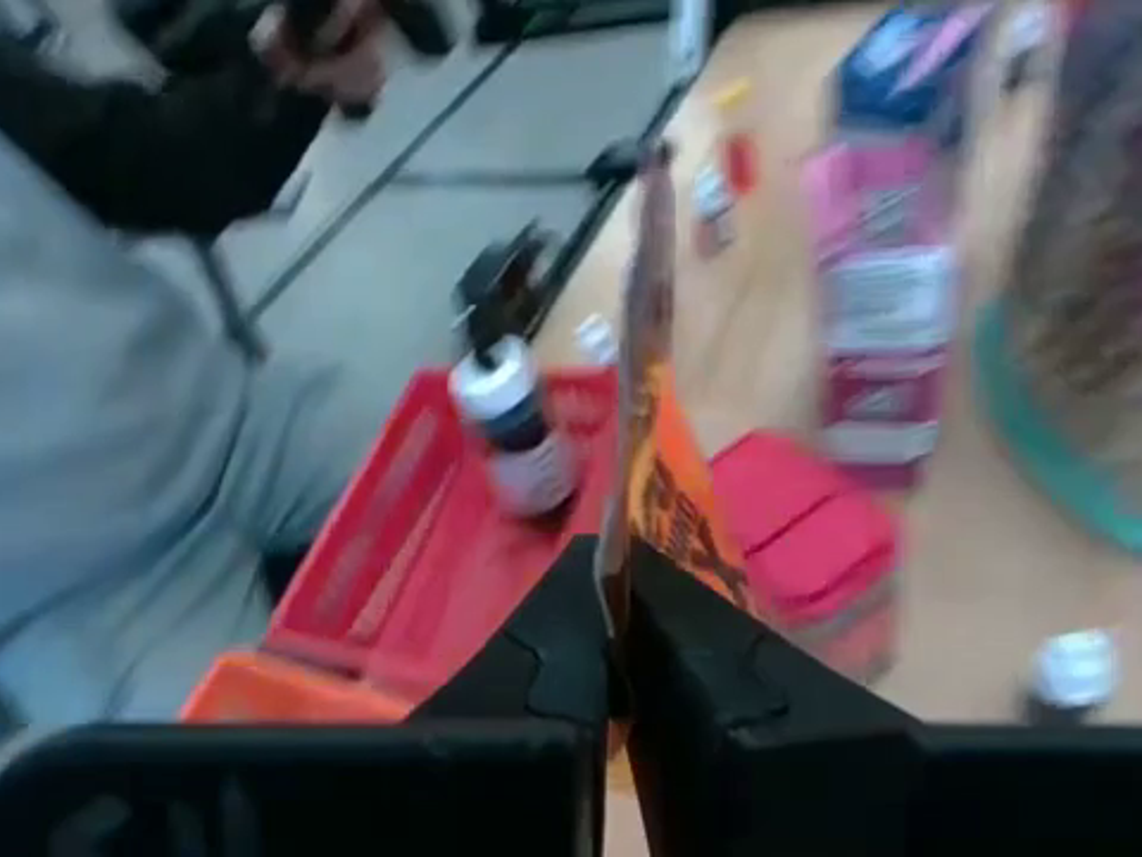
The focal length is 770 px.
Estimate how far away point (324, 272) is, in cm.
243.2
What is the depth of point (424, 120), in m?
3.011
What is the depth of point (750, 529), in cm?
23.7
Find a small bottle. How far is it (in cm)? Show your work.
Position in the image: (493, 379)
Edge pixels: (473, 426), (542, 396)
Apparent span = √((542 - 473)² + (426 - 396)²) = 75 px
Physical span ≈ 3.0 cm
Depth = focal length · physical span / apparent span = 770 · 3.0 / 75 = 30.8 cm
